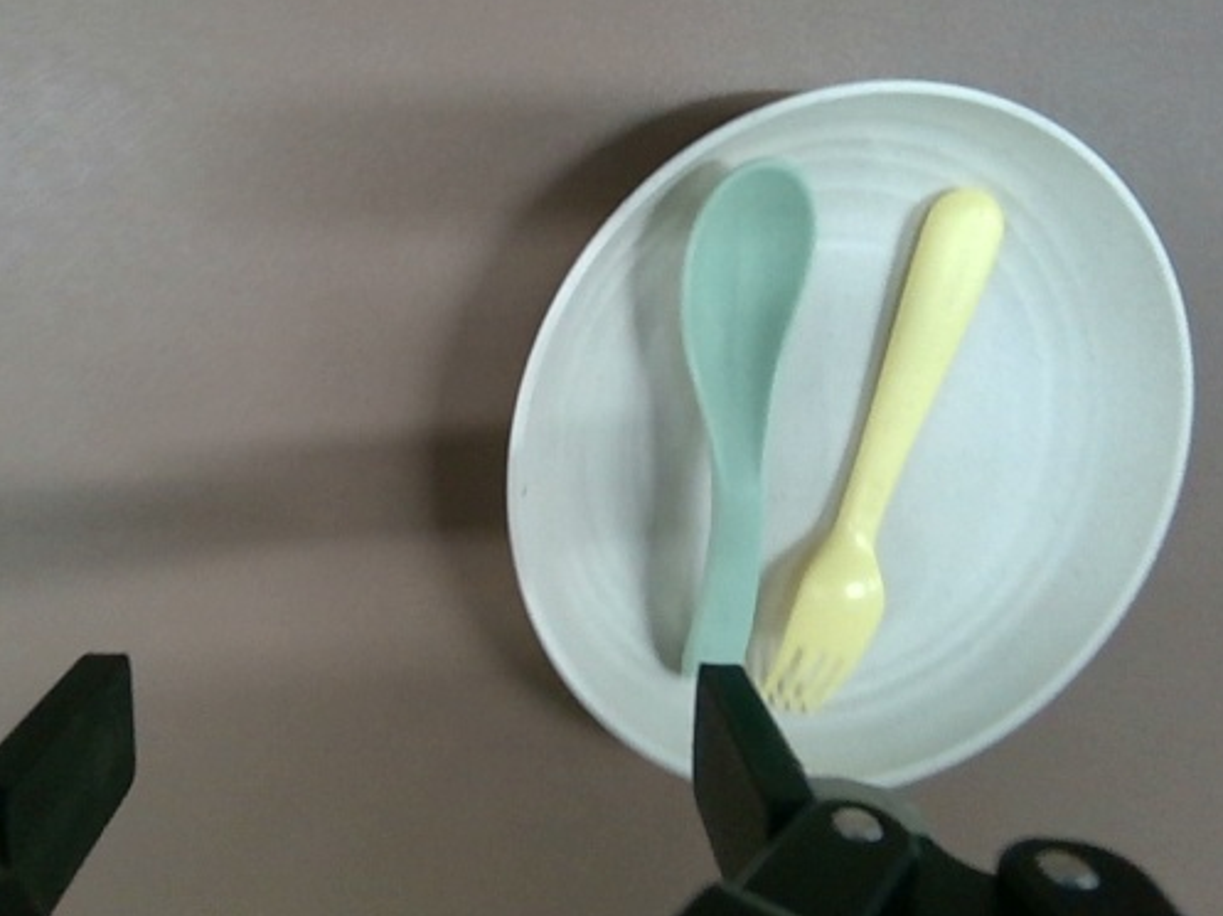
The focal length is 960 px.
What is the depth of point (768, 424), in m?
0.273
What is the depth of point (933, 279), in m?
0.265
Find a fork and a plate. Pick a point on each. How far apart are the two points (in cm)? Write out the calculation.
Fork: pixel (837, 614), depth: about 27.7 cm
Plate: pixel (1044, 474), depth: about 29.1 cm
Difference across the image: about 7.9 cm
Depth difference = 29.1 - 27.7 = 1.4 cm
Straight-line distance = sqrt(difference across the image^2 + depth difference^2) = sqrt(7.9^2 + 1.4^2) = 8.0 cm
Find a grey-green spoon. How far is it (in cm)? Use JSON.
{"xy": [749, 247], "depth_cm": 24.3}
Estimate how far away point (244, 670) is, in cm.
26.0
